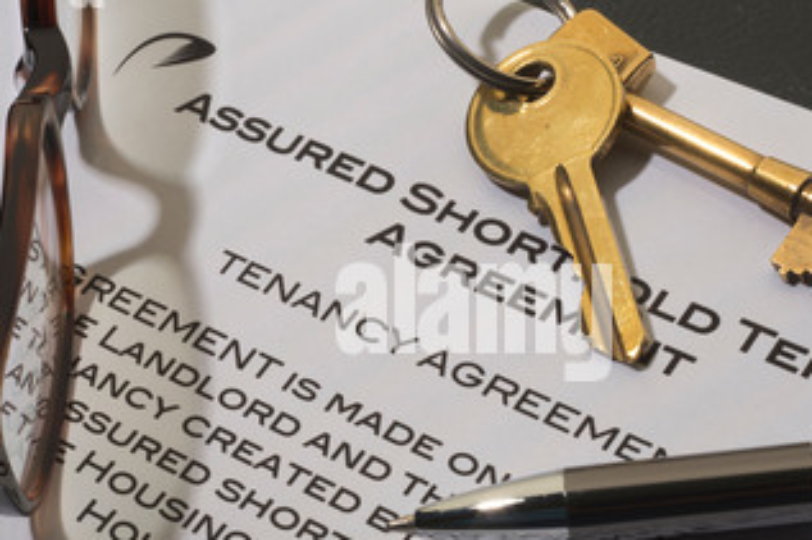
The camera sees the bunch of keys @ [585, 121] at a depth of 0.302 m.
